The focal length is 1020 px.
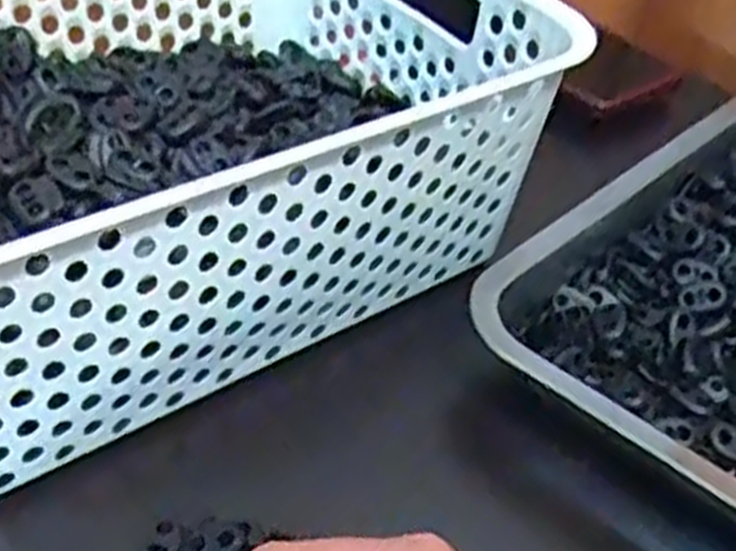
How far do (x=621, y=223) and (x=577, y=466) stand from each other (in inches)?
5.04

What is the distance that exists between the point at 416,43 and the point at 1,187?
0.218 meters

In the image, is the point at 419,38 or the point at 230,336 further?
the point at 419,38

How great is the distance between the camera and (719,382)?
0.432m

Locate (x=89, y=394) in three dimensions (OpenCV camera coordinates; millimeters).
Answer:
(-96, 42, 351)

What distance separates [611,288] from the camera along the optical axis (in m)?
0.449

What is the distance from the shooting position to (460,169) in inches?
16.58

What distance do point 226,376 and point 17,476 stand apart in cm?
8.8

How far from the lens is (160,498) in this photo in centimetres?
38.8

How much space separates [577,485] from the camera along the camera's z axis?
40.8 cm

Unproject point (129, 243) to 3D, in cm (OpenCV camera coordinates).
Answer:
(-7.4, -0.9, 32.2)

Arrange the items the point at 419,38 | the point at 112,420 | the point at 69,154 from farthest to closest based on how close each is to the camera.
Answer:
the point at 419,38 → the point at 69,154 → the point at 112,420

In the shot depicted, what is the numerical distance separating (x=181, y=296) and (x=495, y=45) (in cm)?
21.1

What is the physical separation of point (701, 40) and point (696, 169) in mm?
597

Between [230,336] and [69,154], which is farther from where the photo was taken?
[69,154]

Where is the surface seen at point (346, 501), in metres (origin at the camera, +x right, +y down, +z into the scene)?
(-0.009, 0.097, 0.425)

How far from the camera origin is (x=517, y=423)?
0.433 meters

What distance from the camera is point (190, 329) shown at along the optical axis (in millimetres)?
363

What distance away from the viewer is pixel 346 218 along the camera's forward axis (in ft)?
1.259

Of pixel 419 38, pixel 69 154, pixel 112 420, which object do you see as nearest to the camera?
pixel 112 420

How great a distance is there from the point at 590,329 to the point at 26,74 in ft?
0.930

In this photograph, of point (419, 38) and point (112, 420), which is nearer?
point (112, 420)

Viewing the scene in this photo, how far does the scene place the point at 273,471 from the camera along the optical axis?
420 millimetres
